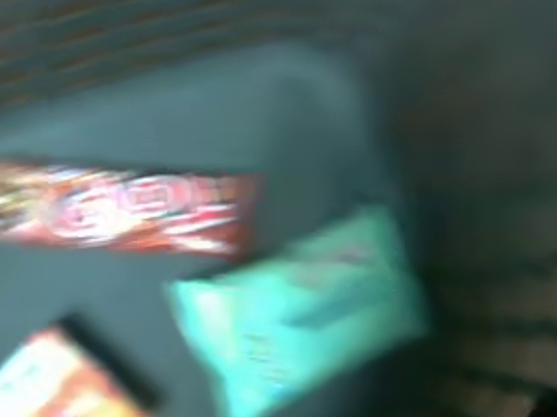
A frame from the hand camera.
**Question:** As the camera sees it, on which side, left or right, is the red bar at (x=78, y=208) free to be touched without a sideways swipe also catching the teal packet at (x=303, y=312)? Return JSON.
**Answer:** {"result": "left"}

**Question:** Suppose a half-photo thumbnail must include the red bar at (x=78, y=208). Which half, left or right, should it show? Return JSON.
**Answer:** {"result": "left"}

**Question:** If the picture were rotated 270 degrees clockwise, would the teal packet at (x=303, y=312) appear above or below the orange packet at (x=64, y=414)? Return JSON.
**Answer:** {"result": "above"}

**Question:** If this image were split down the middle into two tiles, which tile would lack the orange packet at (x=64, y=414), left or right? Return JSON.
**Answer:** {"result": "right"}

